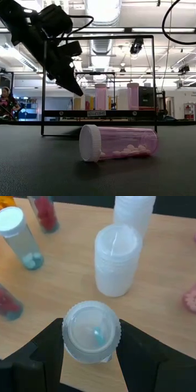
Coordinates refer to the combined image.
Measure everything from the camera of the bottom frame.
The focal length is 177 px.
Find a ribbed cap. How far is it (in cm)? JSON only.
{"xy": [67, 334], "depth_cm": 9.1}
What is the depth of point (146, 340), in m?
0.076
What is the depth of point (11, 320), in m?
0.173
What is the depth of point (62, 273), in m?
0.186
